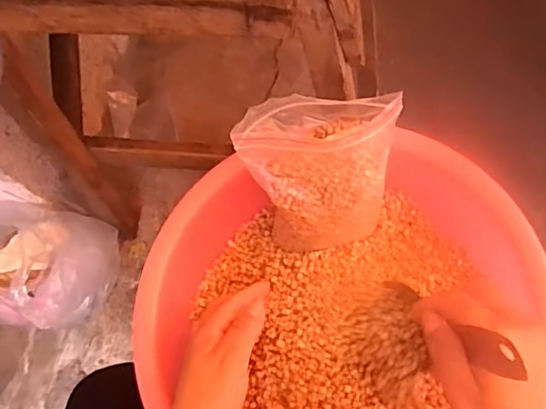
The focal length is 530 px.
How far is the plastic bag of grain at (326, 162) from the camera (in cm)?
43.3
